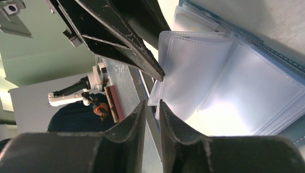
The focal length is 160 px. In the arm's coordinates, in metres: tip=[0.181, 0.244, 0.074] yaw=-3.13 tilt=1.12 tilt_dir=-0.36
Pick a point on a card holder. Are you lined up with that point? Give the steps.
Card holder: at (287, 69)
Where the gripper would land if lowered vertically: (168, 98)
Gap right in the picture ≈ 0.066 m
Gap up in the picture ≈ 0.051 m
Picture right, in the arm's axes = (cos(yaw), sin(yaw)) = (cos(-3.13), sin(-3.13)) = (-1.000, -0.012)
Picture up, in the arm's axes = (-sin(yaw), cos(yaw)) = (0.012, -1.000)
Move = gap right * picture right + gap up * picture up = 0.066 * (-1.000, -0.012) + 0.051 * (0.012, -1.000) = (-0.065, -0.052) m
New position = tip + move = (0.181, 0.244) + (-0.065, -0.052) = (0.116, 0.192) m
Distance to move = sqrt((-0.065)^2 + (-0.052)^2) = 0.083 m
Lined up (within 0.02 m)? 0.083 >= 0.02, so no
